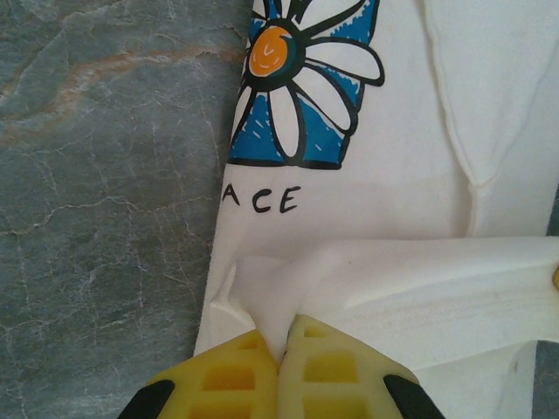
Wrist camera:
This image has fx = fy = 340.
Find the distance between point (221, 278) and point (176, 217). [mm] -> 31 mm
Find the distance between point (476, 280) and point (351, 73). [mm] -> 92 mm
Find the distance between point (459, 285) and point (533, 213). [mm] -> 86 mm
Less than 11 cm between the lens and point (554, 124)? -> no
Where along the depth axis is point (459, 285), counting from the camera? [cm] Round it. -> 13 cm
